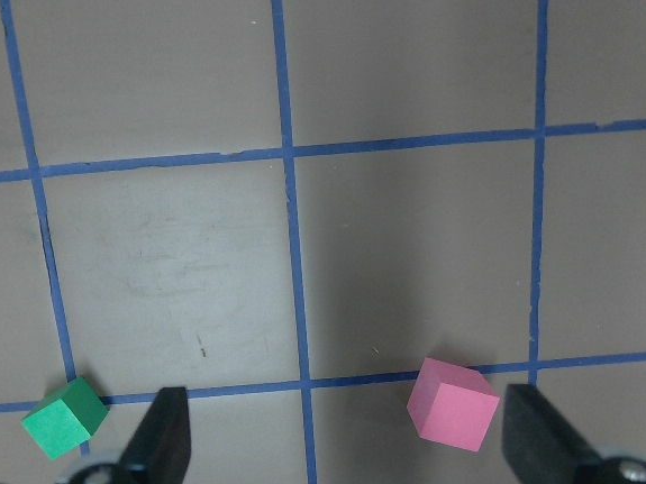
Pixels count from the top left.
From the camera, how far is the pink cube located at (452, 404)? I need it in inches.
19.2 in
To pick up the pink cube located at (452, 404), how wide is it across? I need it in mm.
79 mm
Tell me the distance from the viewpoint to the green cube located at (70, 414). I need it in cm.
49.4 cm
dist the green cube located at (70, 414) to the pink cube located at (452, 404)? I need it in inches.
14.1 in
